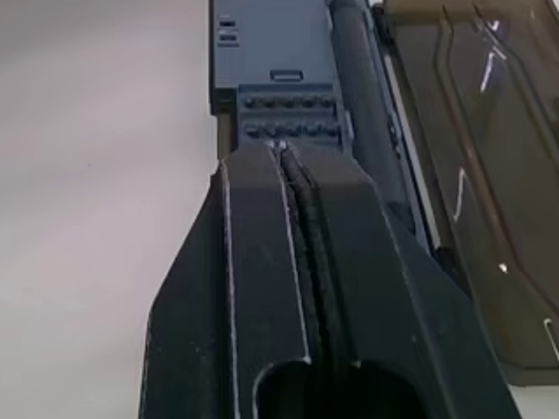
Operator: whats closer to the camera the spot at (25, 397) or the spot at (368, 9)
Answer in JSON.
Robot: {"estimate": "spot at (25, 397)"}
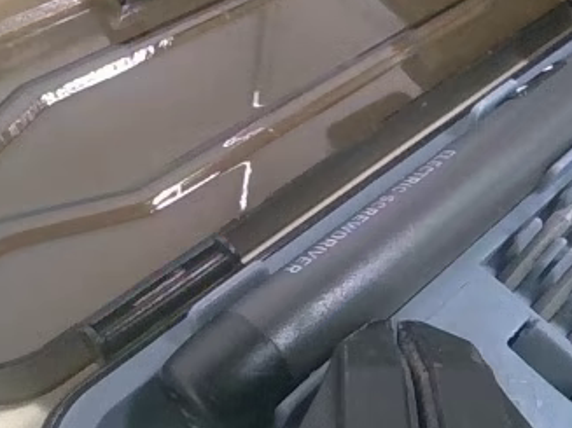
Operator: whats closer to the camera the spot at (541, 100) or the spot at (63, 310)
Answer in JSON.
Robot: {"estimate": "spot at (63, 310)"}
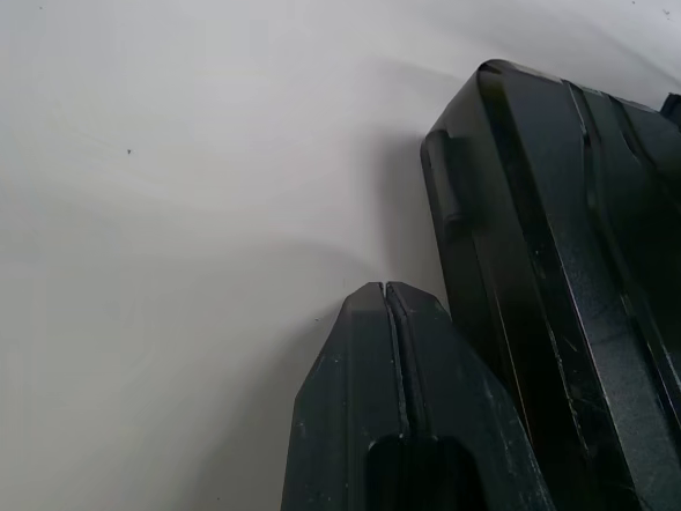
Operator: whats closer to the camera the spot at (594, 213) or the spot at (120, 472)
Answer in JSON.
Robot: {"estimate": "spot at (120, 472)"}
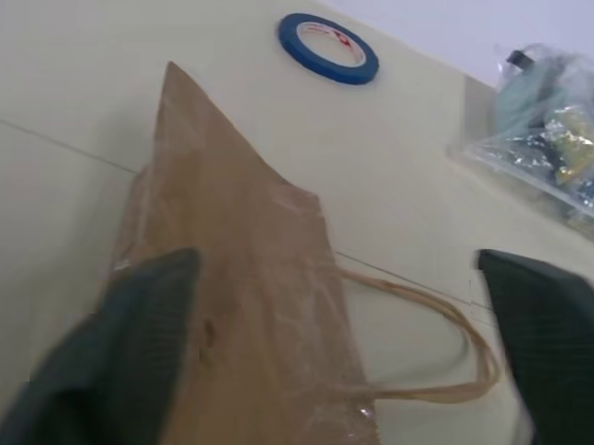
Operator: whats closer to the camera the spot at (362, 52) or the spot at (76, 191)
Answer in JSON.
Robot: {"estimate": "spot at (76, 191)"}
